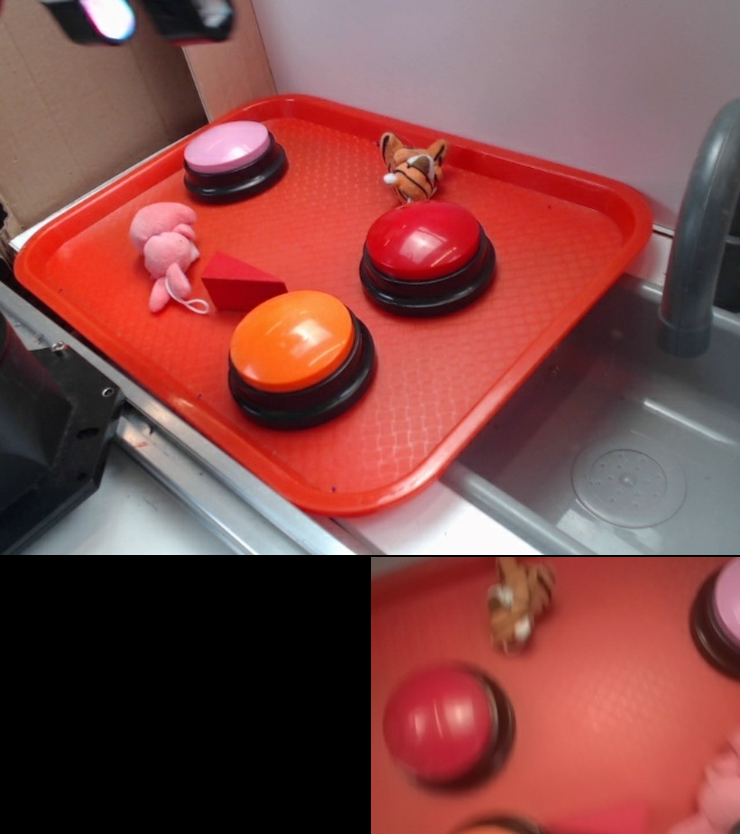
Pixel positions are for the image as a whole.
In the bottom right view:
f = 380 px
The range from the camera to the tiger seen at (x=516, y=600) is 0.235 metres.
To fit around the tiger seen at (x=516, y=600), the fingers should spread 0.038 metres.
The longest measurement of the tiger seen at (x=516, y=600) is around 0.058 metres.
